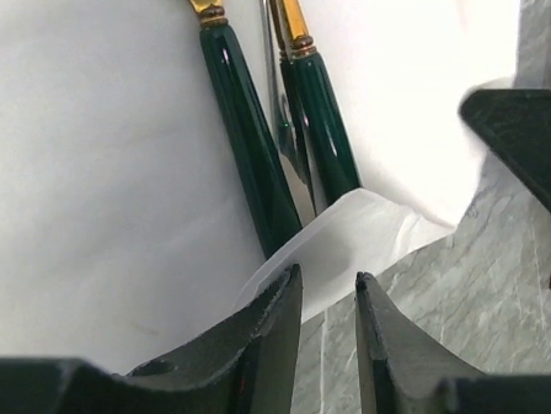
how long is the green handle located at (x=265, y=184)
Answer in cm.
6.6 cm

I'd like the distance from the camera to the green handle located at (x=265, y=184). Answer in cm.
14.5 cm

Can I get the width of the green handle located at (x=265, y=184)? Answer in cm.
1.1 cm

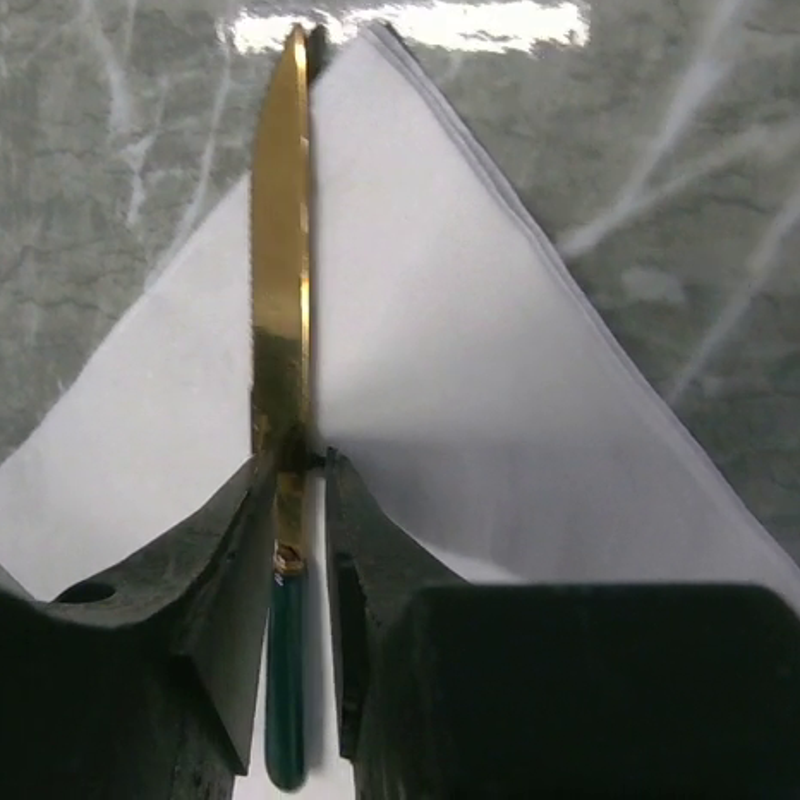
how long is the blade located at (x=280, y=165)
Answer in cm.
10.4 cm

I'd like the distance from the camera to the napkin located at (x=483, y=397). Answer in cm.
12.6 cm

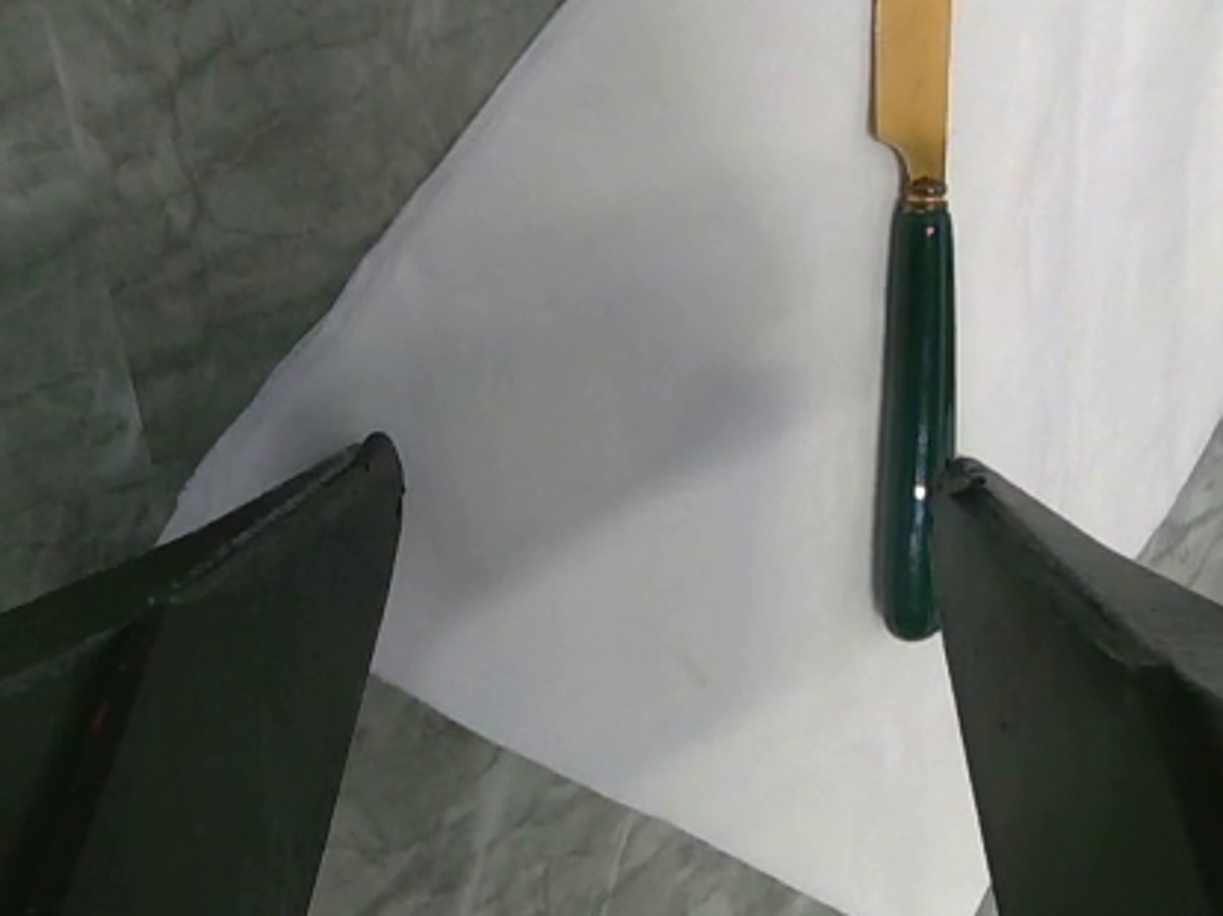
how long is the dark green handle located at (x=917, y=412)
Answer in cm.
8.5 cm

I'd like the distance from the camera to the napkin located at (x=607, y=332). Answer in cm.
17.0 cm

